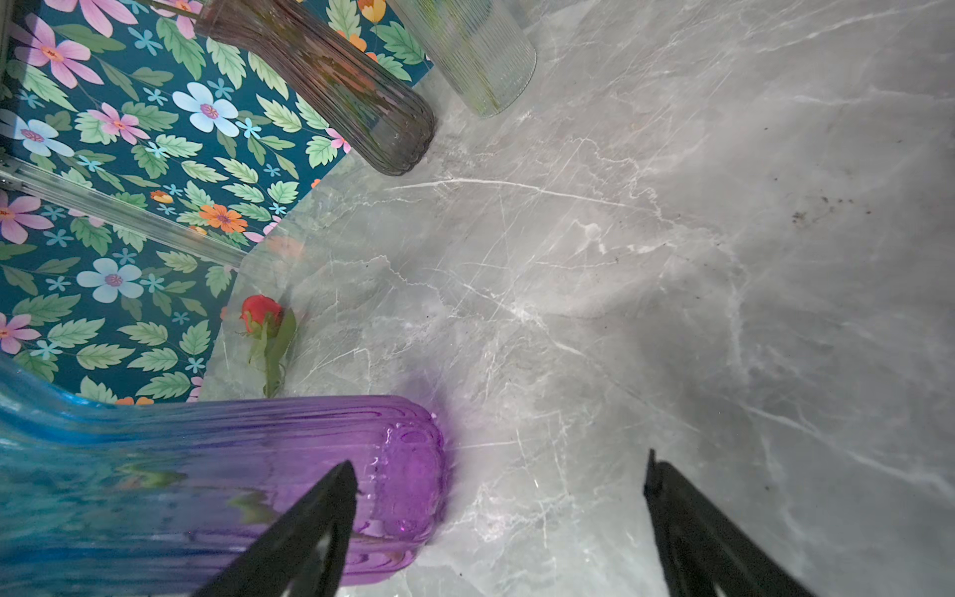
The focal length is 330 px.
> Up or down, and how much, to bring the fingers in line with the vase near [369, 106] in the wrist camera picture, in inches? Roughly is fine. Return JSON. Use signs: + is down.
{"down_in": -4}
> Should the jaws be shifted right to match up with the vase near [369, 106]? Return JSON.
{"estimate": false}
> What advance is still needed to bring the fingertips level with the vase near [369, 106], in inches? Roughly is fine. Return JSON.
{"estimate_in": 14}
